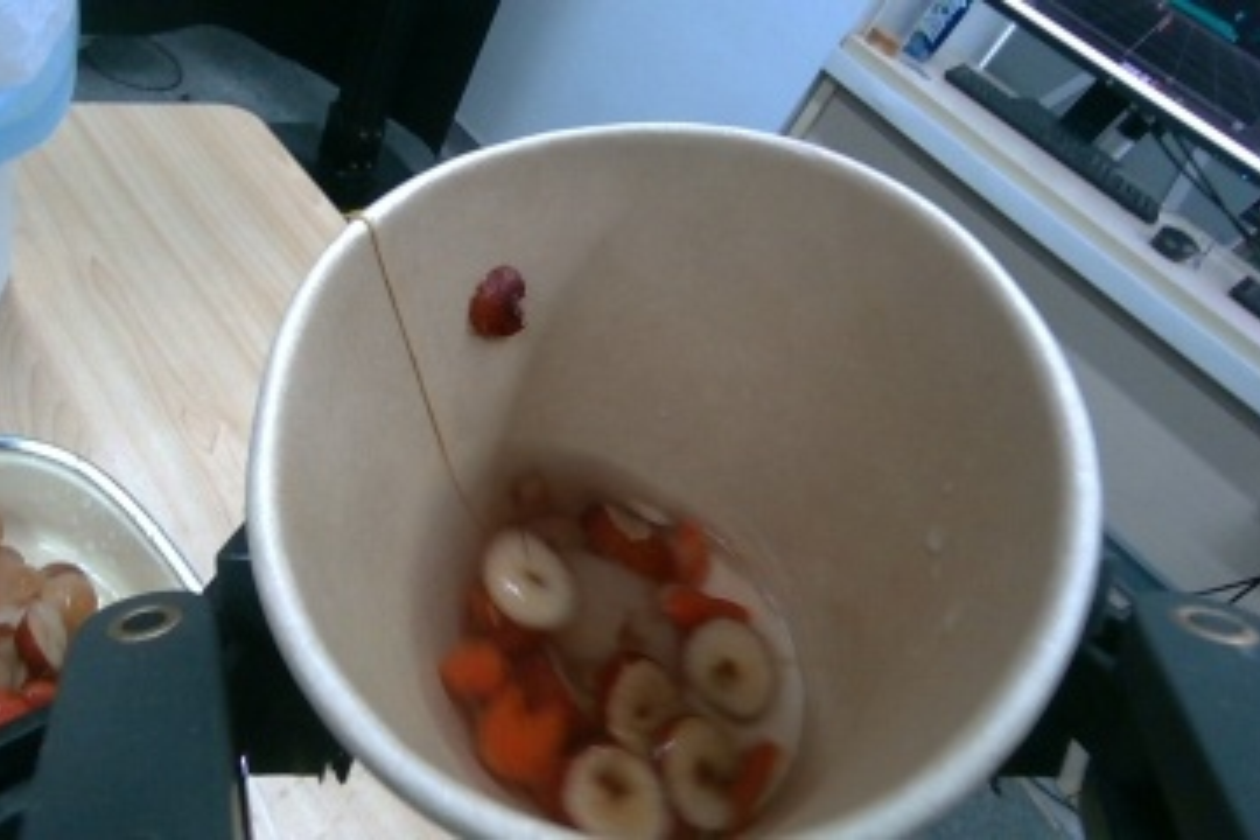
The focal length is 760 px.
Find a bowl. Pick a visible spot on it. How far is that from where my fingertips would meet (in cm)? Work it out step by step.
Where the fingertips would meet: at (621, 464), depth ≈ 11.2 cm
Bowl: at (782, 365), depth ≈ 11.7 cm
Forward = object depth - fingertip depth = 11.7 - 11.2 = 0.5 cm
Right of the fingertips ≈ 2.5 cm
Down from the fingertips ≈ -1.5 cm
Distance = sqrt(forward^2 + right^2 + down^2) = sqrt(0.5^2 + 2.5^2 + (-1.5)^2) = 3.0 cm
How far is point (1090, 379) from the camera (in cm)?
114.1
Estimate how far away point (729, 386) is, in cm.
12.8
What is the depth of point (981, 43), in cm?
163.8
